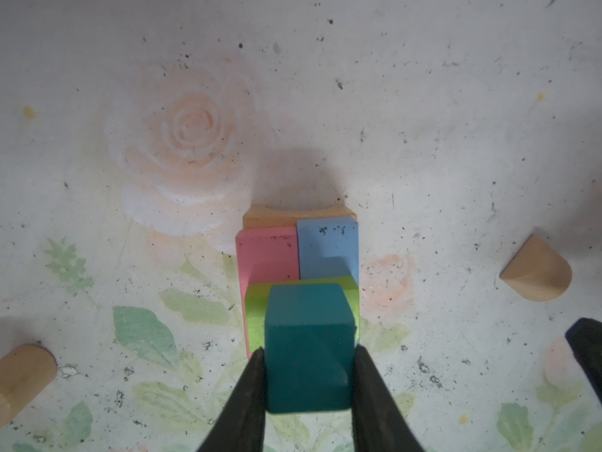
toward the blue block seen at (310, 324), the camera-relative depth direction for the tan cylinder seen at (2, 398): closer
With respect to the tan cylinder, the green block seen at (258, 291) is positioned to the right in the frame.
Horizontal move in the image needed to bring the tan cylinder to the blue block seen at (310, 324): right.
